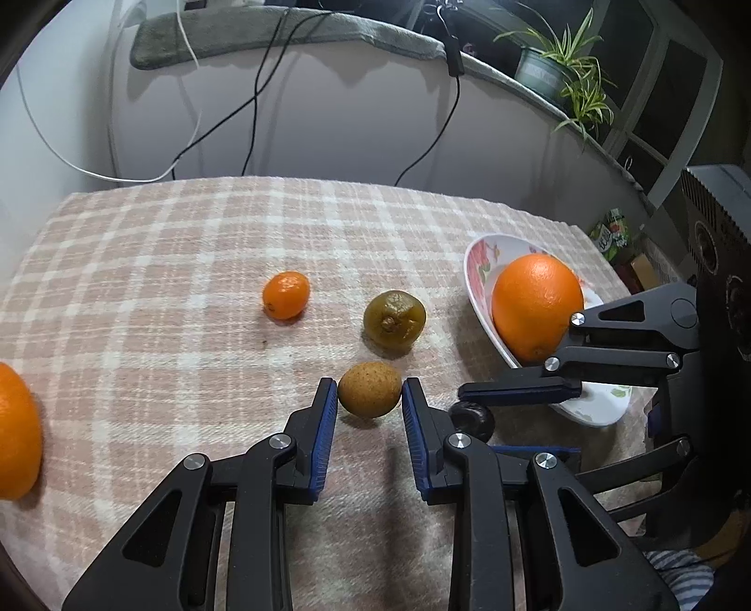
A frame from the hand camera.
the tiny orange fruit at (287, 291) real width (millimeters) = 25
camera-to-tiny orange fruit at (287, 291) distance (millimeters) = 147
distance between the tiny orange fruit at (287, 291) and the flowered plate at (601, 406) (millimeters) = 216
